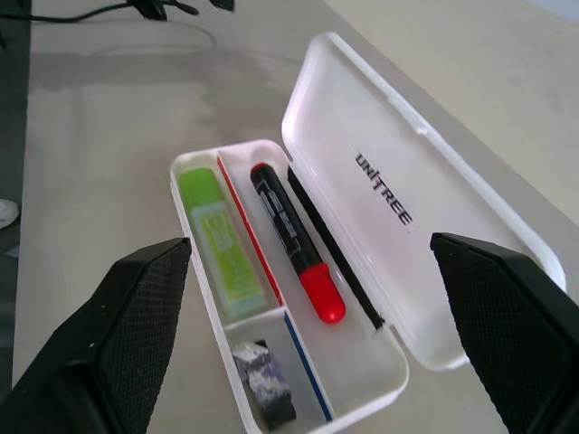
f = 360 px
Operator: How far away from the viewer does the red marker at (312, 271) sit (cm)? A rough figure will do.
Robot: 22 cm
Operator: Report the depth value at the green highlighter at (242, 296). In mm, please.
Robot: 212 mm
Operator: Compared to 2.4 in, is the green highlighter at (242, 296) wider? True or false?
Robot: false
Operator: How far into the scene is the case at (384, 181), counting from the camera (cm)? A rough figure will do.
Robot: 20 cm
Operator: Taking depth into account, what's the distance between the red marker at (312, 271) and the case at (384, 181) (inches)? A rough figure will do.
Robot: 3 in
